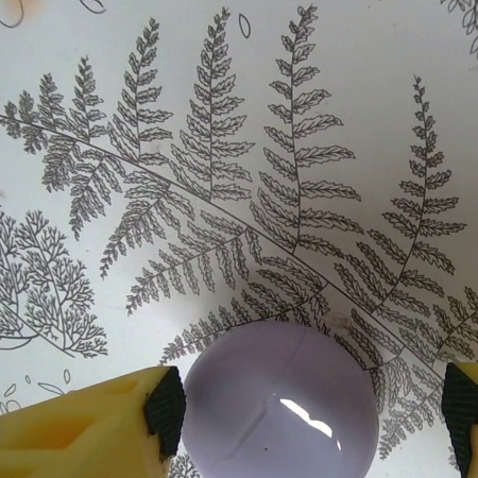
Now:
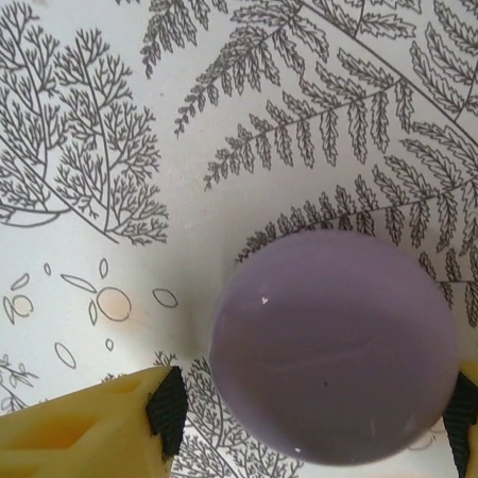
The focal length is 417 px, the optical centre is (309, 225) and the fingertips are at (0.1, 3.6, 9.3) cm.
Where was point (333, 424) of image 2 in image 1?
out of view
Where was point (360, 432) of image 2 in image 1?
out of view
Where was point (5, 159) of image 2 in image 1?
out of view
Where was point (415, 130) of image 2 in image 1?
[266, 262]
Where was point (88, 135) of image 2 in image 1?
[43, 282]
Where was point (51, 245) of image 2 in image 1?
[28, 362]
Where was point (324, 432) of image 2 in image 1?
out of view
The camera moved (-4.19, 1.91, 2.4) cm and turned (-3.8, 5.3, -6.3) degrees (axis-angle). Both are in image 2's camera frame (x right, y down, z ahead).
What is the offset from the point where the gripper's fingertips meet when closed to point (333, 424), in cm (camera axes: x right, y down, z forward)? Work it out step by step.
Same point in image 1: out of view, so can't triangulate
Depth ≈ 7.6 cm
Right of the camera = (x - centre x) * depth / focal length = (333 - 309) * 7.6 / 417 = 0.4 cm
Down from the camera = (y - centre y) * depth / focal length = (424 - 225) * 7.6 / 417 = 3.6 cm
Offset = (right, down, depth) - fingertips = (0.4, 3.6, 7.6) - (0.1, 3.6, 9.3) = (0.3, 0.0, -1.7) cm
Between the fingers? yes
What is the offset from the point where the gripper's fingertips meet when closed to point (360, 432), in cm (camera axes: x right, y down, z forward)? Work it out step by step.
Same point in image 1: out of view, so can't triangulate
Depth ≈ 7.6 cm
Right of the camera = (x - centre x) * depth / focal length = (360 - 309) * 7.6 / 417 = 0.9 cm
Down from the camera = (y - centre y) * depth / focal length = (432 - 225) * 7.6 / 417 = 3.8 cm
Offset = (right, down, depth) - fingertips = (0.9, 3.8, 7.6) - (0.1, 3.6, 9.3) = (0.8, 0.2, -1.7) cm
Between the fingers? yes
